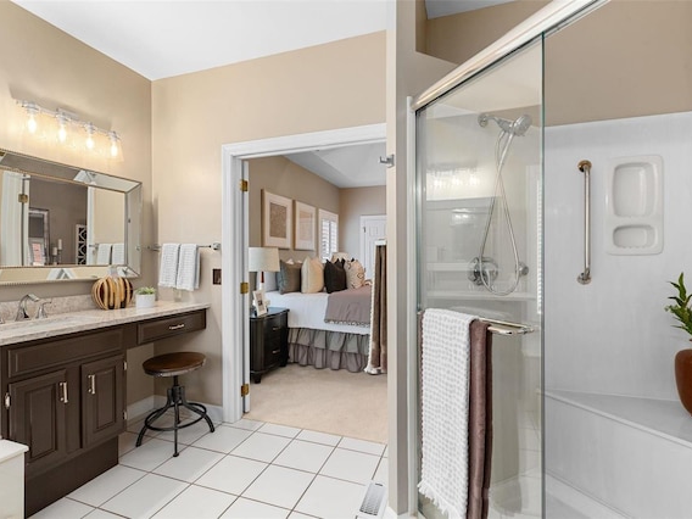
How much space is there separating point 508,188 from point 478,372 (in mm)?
664

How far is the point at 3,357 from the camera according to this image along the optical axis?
1608mm

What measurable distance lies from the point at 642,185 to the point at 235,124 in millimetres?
2677

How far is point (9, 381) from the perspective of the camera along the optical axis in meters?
1.63

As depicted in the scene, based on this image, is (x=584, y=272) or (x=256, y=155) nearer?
(x=584, y=272)

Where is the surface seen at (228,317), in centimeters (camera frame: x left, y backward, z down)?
(91, -280, 45)

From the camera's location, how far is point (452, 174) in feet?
5.18

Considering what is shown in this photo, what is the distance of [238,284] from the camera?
2831mm

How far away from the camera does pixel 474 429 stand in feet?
4.03

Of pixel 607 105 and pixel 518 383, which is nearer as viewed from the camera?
pixel 518 383

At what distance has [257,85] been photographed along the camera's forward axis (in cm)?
272

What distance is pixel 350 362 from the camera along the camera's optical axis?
4049 millimetres

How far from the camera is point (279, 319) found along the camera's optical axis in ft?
13.1

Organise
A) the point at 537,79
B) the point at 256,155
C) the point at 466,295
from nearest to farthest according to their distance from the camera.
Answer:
the point at 537,79 → the point at 466,295 → the point at 256,155

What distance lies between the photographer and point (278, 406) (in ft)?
10.1

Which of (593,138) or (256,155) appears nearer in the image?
(593,138)

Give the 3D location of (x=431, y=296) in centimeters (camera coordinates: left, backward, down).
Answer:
(-37, -161, 16)

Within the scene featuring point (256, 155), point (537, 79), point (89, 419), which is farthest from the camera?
point (256, 155)

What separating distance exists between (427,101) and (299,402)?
2603 mm

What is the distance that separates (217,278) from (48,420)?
1.33 m

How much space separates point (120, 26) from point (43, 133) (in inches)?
33.2

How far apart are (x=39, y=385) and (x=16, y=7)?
85.3 inches

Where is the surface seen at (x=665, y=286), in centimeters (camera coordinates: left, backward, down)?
(-175, -204, 15)
